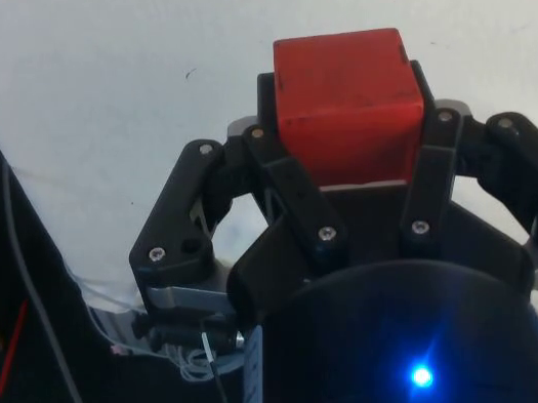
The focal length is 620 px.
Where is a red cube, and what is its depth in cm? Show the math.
Location: (345, 95)
Opposite edges: (277, 115), (423, 104)
Size in pixels = sqrt((423 - 277)^2 + (115 - 104)^2) = 146 px
Real size: about 4.1 cm
Depth = focal length * real size / size in pixels = 620 * 4.1 / 146 = 17.4 cm
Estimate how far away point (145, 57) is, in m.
0.585
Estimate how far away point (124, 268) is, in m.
0.843
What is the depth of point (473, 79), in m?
0.598
